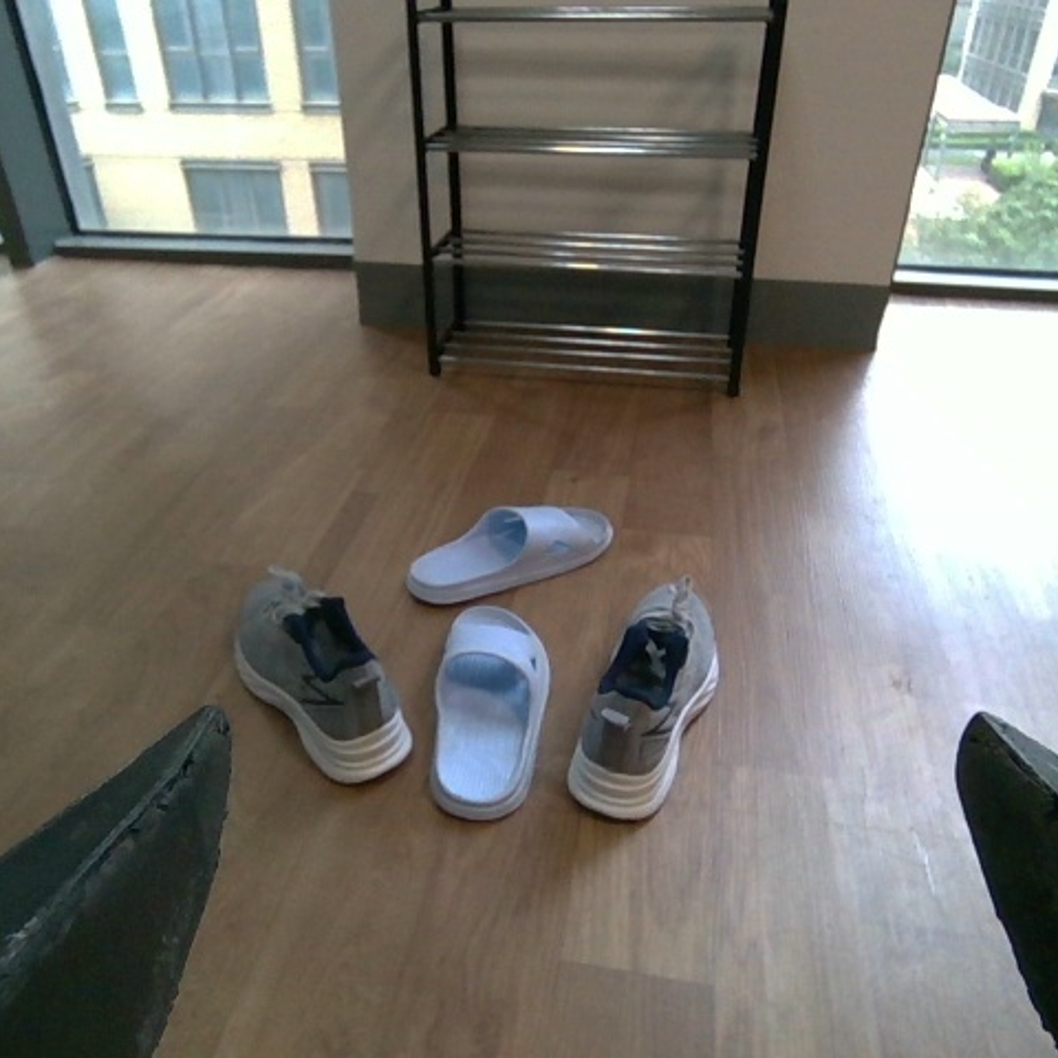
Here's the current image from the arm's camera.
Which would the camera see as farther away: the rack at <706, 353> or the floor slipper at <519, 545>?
rack
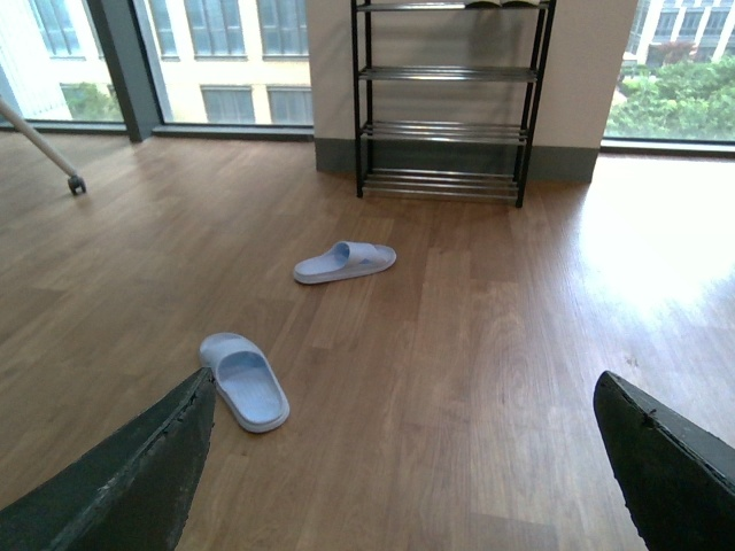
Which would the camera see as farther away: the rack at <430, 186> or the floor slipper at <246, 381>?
rack
